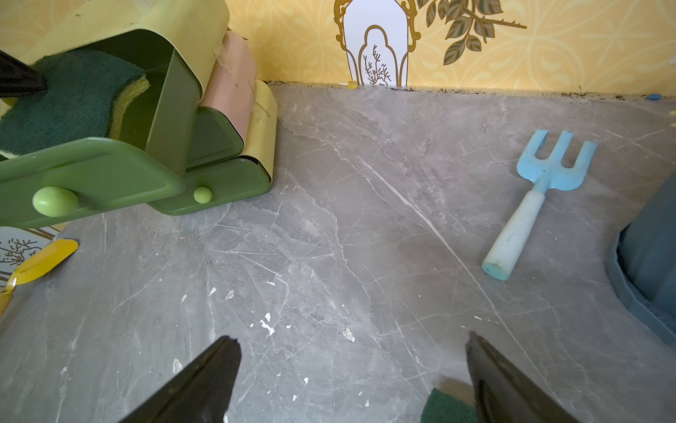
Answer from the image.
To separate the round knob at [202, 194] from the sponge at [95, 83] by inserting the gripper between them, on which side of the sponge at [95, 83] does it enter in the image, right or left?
right
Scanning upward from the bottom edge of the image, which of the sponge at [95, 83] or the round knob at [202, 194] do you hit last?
the sponge
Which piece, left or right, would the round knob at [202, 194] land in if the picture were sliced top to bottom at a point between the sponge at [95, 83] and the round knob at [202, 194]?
right
